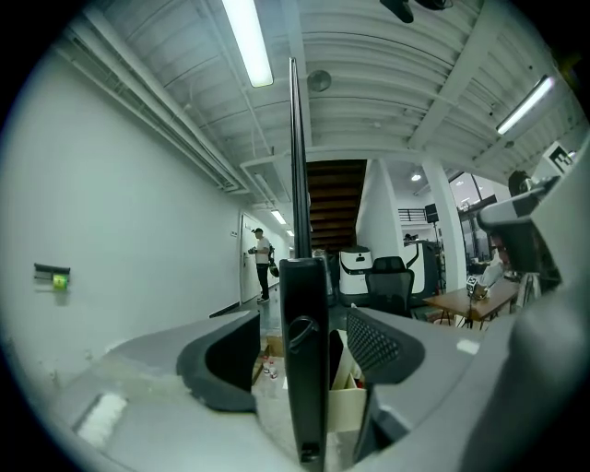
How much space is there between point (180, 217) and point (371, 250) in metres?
3.104

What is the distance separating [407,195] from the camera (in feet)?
10.726

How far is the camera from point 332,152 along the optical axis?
1.721 metres

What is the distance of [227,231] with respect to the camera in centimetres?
245.0

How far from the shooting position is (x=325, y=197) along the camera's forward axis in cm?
262.1

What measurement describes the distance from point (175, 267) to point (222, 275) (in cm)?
93.1

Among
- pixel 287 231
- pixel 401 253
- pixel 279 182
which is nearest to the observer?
pixel 401 253

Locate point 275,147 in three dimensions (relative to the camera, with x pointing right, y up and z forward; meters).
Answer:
(-0.329, 1.381, 1.878)

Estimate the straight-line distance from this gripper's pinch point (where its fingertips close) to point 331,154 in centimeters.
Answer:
210.6

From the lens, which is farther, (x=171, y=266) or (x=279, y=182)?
(x=279, y=182)

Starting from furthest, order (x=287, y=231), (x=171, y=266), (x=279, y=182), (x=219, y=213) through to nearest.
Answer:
(x=287, y=231)
(x=279, y=182)
(x=219, y=213)
(x=171, y=266)

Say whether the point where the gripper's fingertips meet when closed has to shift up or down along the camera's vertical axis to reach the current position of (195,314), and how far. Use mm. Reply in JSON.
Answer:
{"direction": "down", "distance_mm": 986}

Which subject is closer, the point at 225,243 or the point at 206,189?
the point at 206,189

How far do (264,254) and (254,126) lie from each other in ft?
7.247

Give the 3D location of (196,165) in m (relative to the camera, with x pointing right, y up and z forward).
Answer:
(-1.498, 1.088, 1.682)

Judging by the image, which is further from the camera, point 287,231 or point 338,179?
point 287,231

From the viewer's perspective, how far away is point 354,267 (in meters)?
2.302

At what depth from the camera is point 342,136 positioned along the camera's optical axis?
1.686 m

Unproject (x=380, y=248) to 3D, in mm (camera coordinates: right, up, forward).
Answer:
(1396, -177, 2126)

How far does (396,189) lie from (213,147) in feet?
12.921

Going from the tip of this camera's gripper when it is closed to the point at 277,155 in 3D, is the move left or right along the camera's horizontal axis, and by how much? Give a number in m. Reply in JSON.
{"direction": "left", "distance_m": 0.287}

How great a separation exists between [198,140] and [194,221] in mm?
1061

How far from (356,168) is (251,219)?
8.351 feet

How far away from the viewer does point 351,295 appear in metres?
2.215

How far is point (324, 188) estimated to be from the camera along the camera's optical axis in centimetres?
253.0

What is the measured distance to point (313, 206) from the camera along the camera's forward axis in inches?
106.93

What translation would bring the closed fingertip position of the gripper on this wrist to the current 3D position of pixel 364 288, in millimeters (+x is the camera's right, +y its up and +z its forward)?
(1156, -812, 2072)
